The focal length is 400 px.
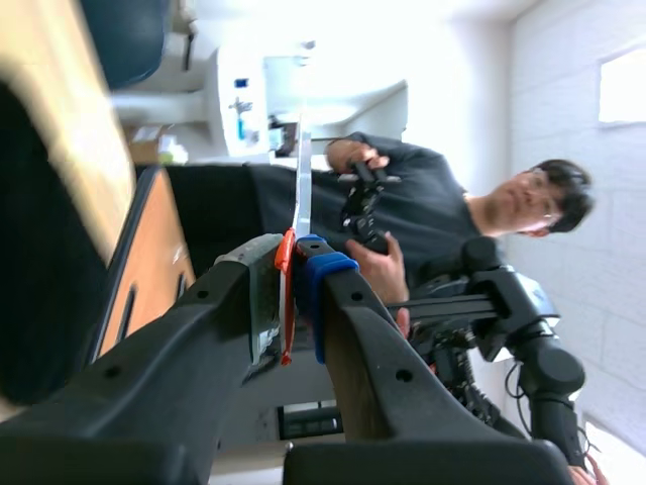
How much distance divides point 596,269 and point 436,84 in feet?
4.578

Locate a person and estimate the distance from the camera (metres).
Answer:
[404, 216], 1.060 metres

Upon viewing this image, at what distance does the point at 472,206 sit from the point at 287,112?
2.059 metres

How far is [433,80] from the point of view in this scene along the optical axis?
8.045 feet

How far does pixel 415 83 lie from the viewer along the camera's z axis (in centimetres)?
244.7

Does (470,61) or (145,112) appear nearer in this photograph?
(145,112)

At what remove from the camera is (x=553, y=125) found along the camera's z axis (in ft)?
7.071

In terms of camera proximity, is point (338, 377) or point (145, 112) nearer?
point (338, 377)

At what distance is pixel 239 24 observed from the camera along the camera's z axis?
2292 millimetres

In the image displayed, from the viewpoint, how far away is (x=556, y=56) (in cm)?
208.7

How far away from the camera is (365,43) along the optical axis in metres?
2.380

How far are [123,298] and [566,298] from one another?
2.333 m

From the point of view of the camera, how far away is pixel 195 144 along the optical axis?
7.346ft

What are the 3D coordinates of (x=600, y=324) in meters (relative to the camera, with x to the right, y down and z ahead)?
(1.367, 0.428, 1.969)

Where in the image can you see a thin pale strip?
(304, 182)

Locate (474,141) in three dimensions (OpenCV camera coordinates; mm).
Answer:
(936, -630, 2531)

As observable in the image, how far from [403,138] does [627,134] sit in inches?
45.81

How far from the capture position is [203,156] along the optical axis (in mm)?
2254

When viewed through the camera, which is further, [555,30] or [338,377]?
[555,30]
